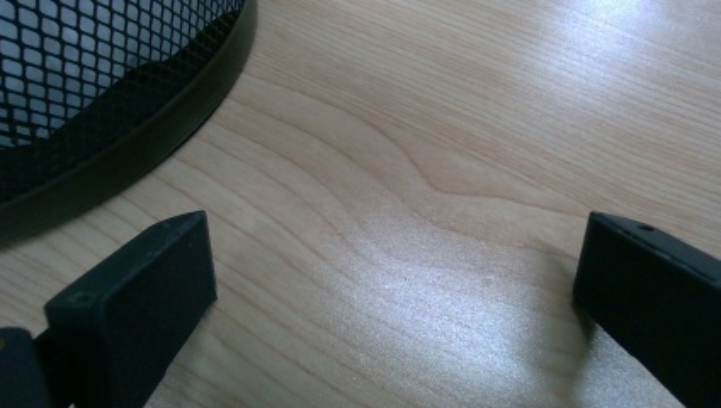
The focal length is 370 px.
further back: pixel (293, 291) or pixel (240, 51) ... pixel (240, 51)
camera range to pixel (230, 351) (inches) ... 4
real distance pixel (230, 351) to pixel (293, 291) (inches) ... 1
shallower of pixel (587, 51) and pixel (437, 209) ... pixel (437, 209)
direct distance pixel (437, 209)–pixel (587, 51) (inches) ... 4
